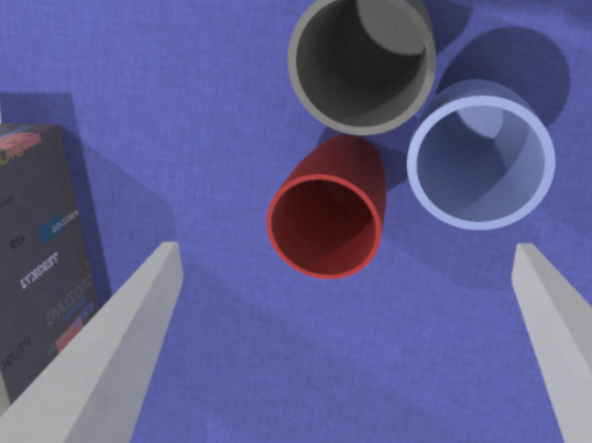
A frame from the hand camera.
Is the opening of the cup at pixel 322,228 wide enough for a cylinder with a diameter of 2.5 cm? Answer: yep
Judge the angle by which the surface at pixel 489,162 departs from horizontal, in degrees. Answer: around 77°
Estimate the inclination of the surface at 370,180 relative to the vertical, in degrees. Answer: around 2°
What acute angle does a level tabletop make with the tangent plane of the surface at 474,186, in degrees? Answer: around 83°
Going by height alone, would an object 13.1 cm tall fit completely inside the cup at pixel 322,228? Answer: nope
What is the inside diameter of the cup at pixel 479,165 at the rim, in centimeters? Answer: around 4.8 cm
